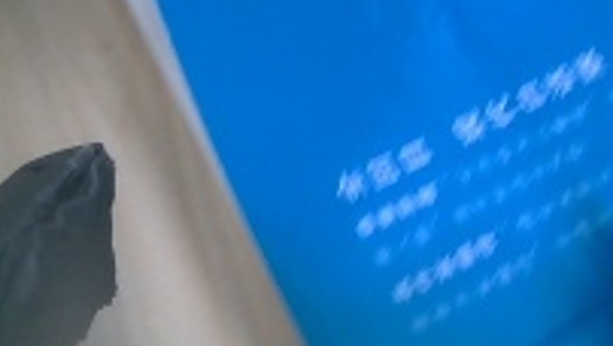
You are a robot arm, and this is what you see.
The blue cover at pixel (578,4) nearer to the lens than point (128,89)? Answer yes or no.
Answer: yes
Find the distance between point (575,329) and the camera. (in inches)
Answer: around 4.0 inches
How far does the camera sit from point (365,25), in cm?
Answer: around 12.6 centimetres
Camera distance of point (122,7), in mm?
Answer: around 198 millimetres
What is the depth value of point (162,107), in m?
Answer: around 0.176 metres
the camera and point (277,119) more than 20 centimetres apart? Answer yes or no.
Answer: no
